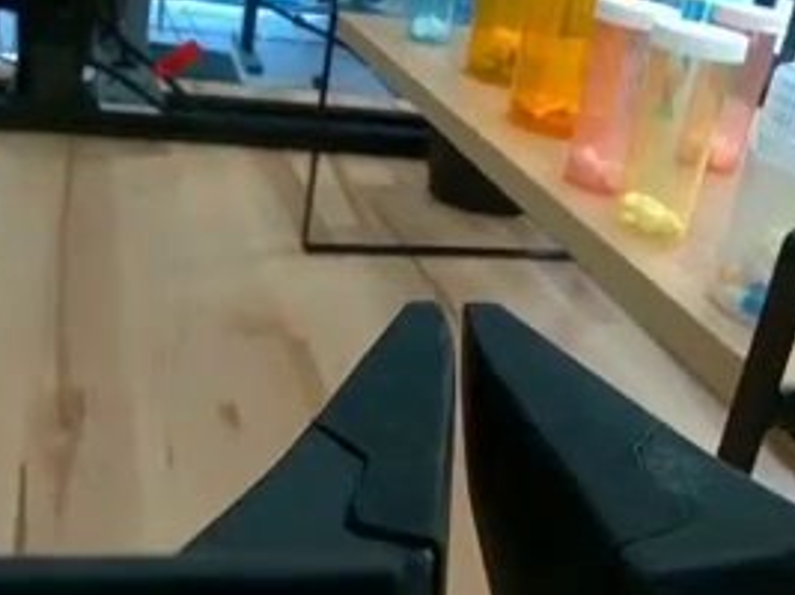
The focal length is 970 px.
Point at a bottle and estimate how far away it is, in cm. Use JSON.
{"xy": [695, 60], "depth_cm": 27.4}
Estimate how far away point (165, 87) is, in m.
0.776
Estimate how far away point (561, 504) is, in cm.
6.8
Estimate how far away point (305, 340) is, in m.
0.494
